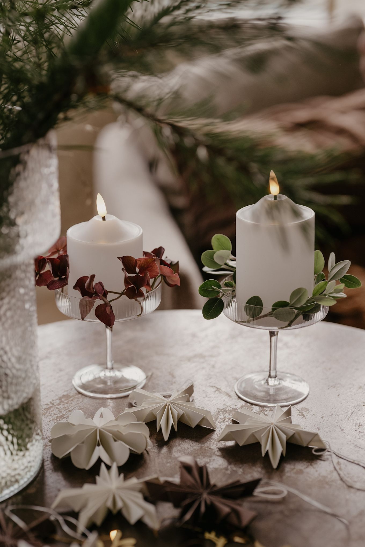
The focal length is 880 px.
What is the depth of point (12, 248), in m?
0.662
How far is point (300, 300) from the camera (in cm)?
81.0
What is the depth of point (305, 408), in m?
0.838
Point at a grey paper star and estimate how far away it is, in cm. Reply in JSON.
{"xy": [269, 432], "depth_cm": 77.4}
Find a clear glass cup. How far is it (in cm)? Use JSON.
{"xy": [273, 379], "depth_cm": 88.1}
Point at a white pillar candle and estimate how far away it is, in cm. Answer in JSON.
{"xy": [274, 248], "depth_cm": 81.8}
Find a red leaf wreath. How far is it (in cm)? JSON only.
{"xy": [98, 290], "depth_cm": 83.1}
